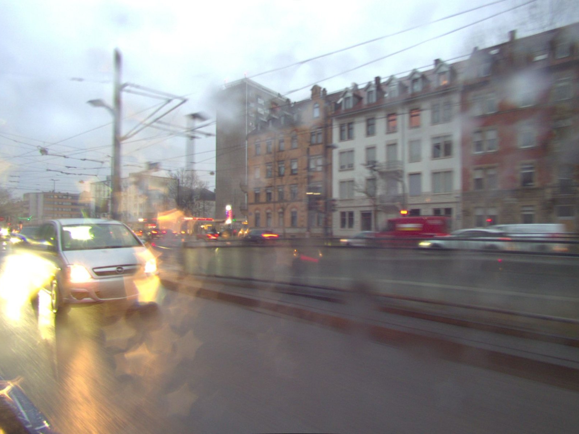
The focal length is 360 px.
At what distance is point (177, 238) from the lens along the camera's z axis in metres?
53.8

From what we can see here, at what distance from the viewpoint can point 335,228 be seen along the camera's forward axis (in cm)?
4394

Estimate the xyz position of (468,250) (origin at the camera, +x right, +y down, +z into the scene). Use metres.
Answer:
(8.35, 1.53, 16.63)

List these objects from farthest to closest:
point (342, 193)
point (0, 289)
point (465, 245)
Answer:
point (342, 193) > point (465, 245) > point (0, 289)

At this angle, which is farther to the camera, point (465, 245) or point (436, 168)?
point (436, 168)

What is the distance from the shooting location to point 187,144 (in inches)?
393

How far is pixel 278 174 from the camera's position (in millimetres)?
50541

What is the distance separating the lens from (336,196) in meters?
44.0

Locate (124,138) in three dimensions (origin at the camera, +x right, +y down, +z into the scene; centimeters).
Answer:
(-684, -319, 1519)

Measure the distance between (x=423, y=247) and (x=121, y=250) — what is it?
14.9 m

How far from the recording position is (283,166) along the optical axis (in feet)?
163

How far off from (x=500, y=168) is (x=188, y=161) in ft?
103

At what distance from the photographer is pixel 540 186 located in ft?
99.5

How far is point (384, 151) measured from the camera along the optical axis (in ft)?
131

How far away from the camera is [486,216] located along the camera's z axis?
33.0m

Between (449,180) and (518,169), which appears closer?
(518,169)

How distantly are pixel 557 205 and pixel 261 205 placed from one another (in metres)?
35.0

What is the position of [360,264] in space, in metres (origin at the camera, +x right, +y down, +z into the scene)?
(1.09, 0.71, 5.51)

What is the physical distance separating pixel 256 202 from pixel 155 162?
4194 centimetres

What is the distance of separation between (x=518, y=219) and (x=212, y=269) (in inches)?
1245

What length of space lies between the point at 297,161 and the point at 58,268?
42.6 meters

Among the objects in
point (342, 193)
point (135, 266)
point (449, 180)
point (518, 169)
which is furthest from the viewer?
point (342, 193)

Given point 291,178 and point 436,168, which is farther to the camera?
point 291,178
